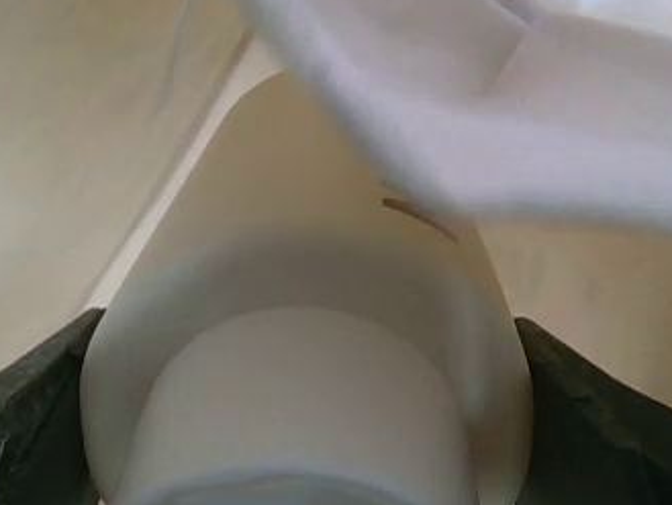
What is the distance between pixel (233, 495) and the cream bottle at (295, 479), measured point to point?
Close to 0.7 centimeters.
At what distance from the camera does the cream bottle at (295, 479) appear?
About 8.3 centimeters from the camera.
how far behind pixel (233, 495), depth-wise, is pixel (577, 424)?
The gap is 2.5 centimeters.
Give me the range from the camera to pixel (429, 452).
Close to 9.2 centimeters.
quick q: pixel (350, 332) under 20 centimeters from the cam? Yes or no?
yes
